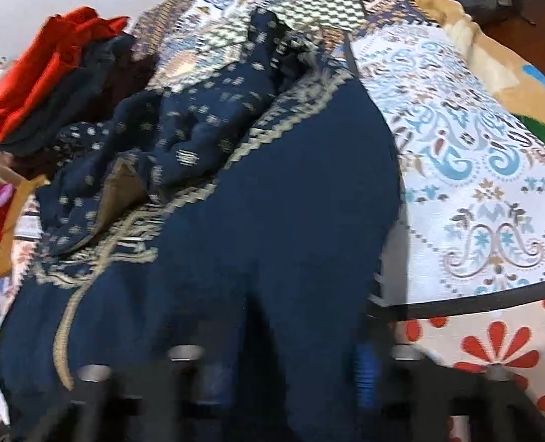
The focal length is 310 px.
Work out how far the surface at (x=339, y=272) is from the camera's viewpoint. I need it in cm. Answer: 10.8
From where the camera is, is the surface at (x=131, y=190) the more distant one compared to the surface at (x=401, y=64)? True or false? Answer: True
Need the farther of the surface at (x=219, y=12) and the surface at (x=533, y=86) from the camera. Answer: surface at (x=219, y=12)
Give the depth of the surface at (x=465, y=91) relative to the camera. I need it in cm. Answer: 15.0
